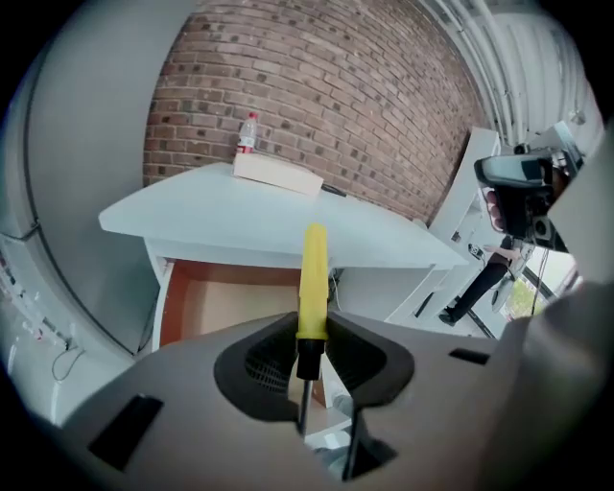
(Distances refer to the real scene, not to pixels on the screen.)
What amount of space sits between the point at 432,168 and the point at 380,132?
0.657m

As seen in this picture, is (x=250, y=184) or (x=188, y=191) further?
(x=250, y=184)

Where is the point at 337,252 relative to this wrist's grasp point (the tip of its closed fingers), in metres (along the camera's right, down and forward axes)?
(0.029, -0.042, 0.076)

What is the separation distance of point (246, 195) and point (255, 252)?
6.41 inches

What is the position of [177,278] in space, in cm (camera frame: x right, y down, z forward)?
(-26.6, 7.0, 22.8)

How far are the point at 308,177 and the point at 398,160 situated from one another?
80.1 centimetres

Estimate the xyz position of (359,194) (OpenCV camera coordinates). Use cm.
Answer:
(31.4, -31.2, 85.1)

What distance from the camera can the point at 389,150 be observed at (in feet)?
2.393

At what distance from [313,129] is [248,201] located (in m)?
0.595

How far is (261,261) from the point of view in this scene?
0.497 feet

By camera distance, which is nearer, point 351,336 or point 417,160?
point 351,336

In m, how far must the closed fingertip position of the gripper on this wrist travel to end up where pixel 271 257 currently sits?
0.075

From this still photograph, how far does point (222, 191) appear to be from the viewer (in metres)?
0.237

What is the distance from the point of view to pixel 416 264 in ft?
0.894

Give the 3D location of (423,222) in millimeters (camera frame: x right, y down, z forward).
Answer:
(1076, -198, 1146)

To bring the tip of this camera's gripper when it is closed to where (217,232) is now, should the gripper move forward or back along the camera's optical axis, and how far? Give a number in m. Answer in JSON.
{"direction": "forward", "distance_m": 0.029}

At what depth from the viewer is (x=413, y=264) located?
267 millimetres

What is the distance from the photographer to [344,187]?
2.618 feet

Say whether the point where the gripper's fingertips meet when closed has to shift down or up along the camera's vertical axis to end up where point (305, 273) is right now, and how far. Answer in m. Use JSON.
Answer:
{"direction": "up", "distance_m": 0.029}

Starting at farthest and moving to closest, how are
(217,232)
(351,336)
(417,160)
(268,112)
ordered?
(417,160) → (268,112) → (217,232) → (351,336)

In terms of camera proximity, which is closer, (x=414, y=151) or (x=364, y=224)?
(x=364, y=224)

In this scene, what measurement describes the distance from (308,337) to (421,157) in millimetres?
1311

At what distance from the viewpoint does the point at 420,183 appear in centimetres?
95.2

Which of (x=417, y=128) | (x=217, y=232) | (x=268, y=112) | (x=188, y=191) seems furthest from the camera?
(x=417, y=128)

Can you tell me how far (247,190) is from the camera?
0.282 meters

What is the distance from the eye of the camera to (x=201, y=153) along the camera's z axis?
1.617 ft

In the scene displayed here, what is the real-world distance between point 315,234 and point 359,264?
112mm
